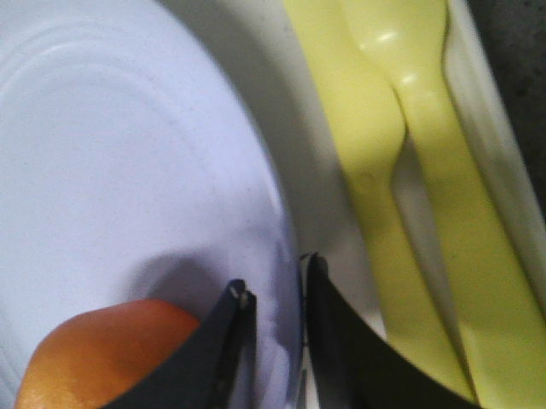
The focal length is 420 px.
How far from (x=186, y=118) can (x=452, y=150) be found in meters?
0.092

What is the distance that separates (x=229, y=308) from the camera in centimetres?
9.8

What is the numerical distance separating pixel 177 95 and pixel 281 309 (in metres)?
0.086

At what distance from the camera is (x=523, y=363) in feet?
0.352

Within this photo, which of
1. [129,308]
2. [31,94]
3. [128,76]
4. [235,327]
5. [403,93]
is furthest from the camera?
[31,94]

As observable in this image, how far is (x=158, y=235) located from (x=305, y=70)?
0.282 feet

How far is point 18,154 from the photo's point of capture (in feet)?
0.662

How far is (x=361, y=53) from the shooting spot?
4.70 inches

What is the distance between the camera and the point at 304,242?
0.454 ft

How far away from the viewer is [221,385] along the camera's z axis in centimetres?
8.9

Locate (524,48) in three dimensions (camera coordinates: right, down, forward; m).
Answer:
(0.065, -0.038, 0.109)

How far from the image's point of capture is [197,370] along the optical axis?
7.3 cm

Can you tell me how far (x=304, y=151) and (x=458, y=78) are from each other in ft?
0.159

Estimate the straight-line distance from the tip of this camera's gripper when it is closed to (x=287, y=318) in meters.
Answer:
0.016

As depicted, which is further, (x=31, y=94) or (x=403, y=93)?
(x=31, y=94)

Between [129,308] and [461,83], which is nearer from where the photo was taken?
[461,83]

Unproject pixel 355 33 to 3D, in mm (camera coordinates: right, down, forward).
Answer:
(24, -45, 119)

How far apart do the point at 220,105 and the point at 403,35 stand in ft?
0.212

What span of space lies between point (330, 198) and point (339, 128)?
22 mm

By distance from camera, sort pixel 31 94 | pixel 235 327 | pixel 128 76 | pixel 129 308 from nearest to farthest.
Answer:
pixel 235 327
pixel 129 308
pixel 128 76
pixel 31 94

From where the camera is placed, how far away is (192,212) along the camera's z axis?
0.518ft

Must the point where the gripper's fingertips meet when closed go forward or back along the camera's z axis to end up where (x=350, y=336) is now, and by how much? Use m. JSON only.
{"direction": "back", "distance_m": 0.031}

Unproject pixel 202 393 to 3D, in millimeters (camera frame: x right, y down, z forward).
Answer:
(-11, 34, 71)

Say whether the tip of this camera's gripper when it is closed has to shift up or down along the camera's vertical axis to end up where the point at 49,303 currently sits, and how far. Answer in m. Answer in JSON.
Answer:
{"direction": "down", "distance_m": 0.020}

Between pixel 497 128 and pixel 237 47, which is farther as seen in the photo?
pixel 237 47

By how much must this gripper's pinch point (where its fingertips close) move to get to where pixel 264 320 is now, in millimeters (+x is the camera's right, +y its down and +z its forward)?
(-5, 10, 23)

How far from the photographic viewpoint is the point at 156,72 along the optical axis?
159 millimetres
